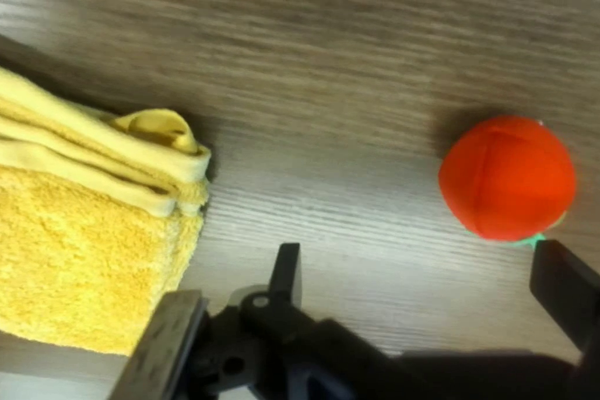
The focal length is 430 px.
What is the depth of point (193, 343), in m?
0.099
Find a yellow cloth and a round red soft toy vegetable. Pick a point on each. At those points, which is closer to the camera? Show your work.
Yellow cloth: pixel (93, 185), depth ≈ 18.9 cm
Round red soft toy vegetable: pixel (507, 176), depth ≈ 15.8 cm
Compare the depths: 15.8 < 18.9
Answer: round red soft toy vegetable
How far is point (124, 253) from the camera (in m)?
0.214
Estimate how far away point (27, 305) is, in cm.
24.0
